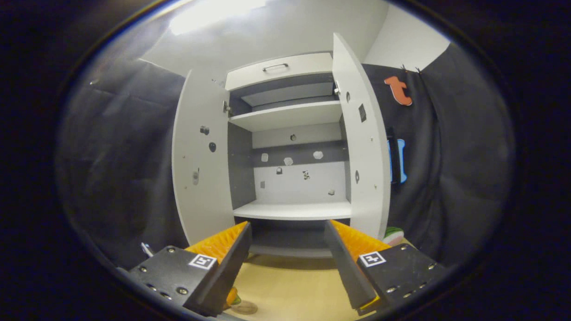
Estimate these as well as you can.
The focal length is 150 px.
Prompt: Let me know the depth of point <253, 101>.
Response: 770 mm.

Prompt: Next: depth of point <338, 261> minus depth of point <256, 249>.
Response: -549 mm.

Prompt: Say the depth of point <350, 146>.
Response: 441 mm.

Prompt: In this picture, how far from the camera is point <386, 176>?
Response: 213 mm.

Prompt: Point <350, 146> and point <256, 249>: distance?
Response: 705 mm.

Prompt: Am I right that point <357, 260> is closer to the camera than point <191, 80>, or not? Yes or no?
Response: Yes.

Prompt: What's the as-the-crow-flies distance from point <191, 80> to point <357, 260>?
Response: 592 mm.

